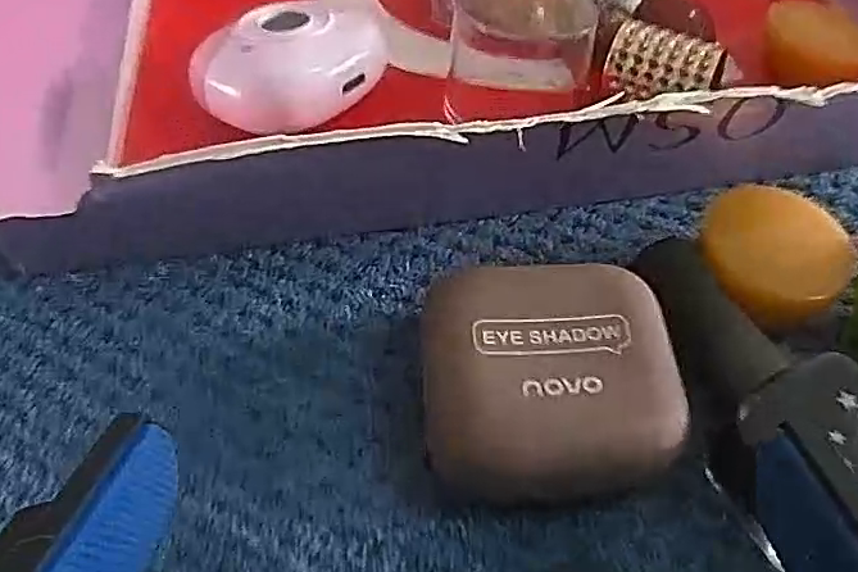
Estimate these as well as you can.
### If the studded tube @ (667, 59) and the orange disc traded places, would the orange disc then be on the right or left of the studded tube @ (667, 59) in the photo?
left

### To keep the studded tube @ (667, 59) in view, which half of the photo should you cover, the right or left?
left

### Would tapping the orange disc from the right move it closer to the middle of the image?
yes

